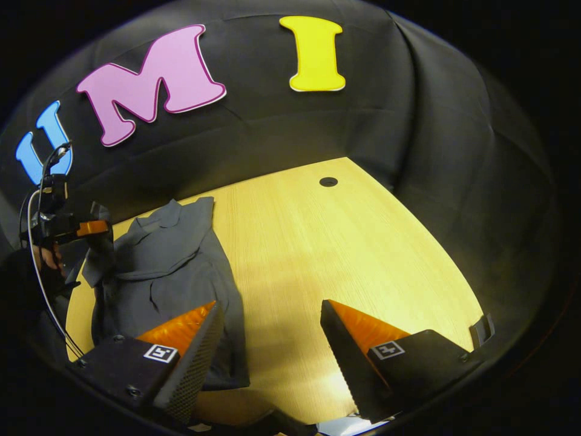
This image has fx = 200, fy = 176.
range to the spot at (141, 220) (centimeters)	53
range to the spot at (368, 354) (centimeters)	7
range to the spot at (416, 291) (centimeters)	27
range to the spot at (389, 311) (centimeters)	25
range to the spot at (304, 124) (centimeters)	51
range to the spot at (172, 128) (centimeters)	37
